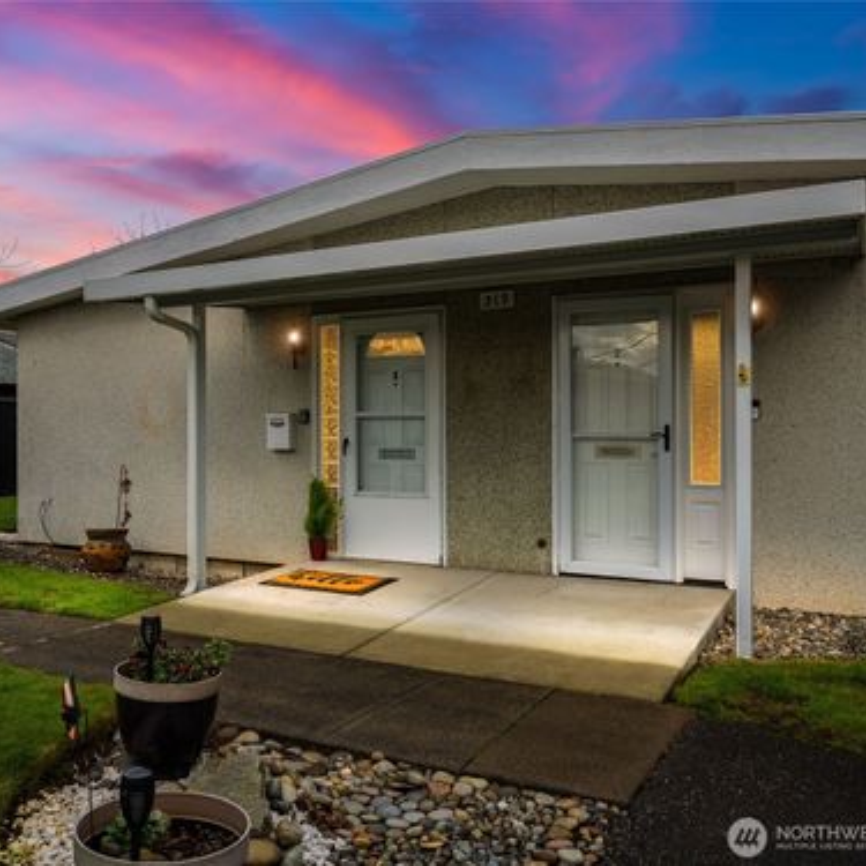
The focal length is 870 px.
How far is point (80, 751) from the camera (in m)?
1.905
